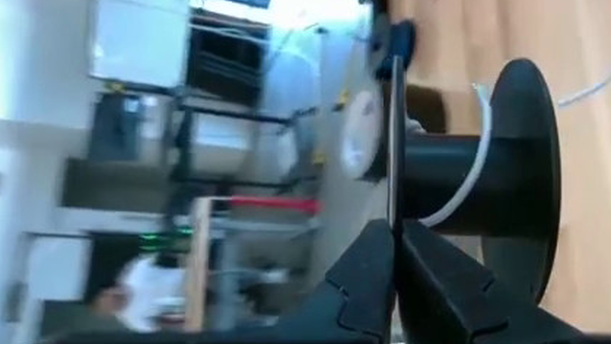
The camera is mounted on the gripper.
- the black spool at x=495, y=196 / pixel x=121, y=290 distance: 3.41 m
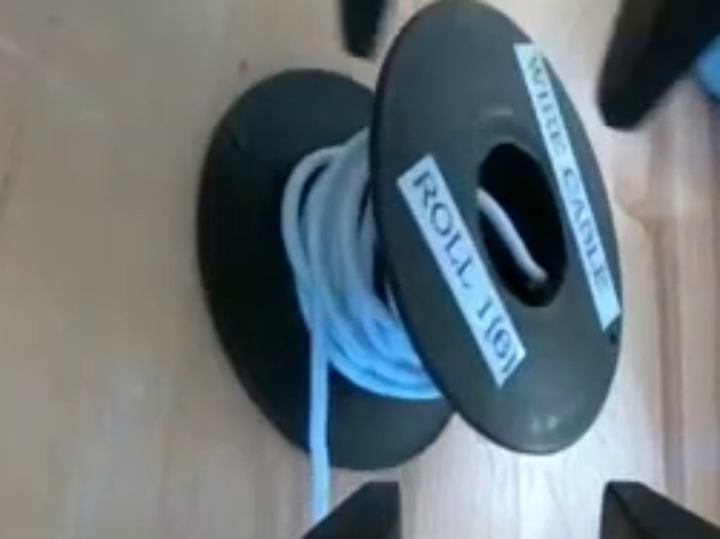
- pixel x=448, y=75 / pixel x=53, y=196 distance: 0.05 m
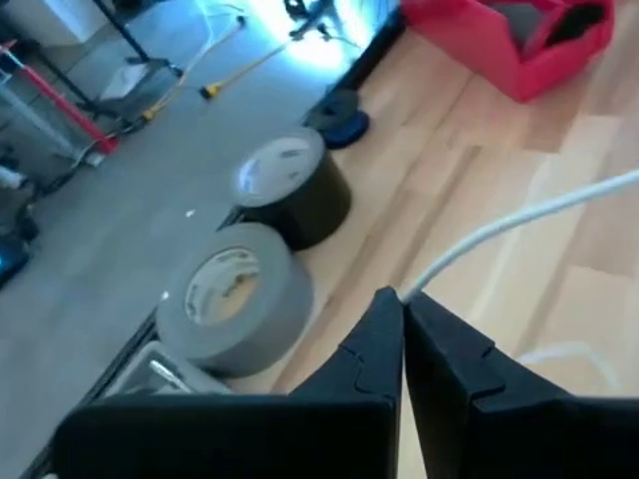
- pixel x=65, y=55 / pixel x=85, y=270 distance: 2.67 m
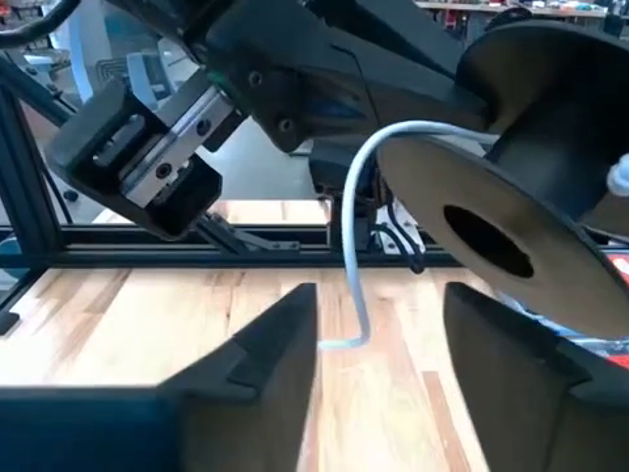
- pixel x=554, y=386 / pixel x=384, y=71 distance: 0.09 m
